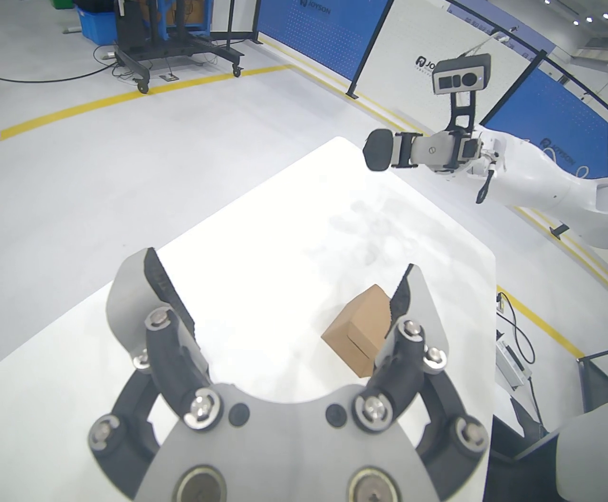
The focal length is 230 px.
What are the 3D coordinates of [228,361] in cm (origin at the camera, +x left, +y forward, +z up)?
(7.5, 27.1, -12.8)

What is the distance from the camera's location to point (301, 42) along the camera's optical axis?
265.4 cm

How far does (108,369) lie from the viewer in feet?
0.735

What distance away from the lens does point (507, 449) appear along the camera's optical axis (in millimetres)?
582

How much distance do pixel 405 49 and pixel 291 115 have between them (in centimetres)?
146.0

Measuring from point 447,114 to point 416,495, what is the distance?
10.675 feet

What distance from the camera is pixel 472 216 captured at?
2008mm

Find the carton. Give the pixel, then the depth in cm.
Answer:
(363, 328), 27.7 cm

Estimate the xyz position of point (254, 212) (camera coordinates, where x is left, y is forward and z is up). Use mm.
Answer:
(67, 424, 79)

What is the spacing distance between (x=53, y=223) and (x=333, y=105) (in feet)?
8.617

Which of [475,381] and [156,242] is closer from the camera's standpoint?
[475,381]

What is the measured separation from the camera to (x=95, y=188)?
105.0 cm

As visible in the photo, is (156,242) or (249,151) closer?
(156,242)

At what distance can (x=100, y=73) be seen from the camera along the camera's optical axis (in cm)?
157.8

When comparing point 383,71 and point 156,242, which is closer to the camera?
point 156,242

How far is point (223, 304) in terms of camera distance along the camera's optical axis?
1.017 ft

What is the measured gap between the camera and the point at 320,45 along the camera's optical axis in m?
2.573

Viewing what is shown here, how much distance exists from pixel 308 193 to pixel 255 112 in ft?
5.760
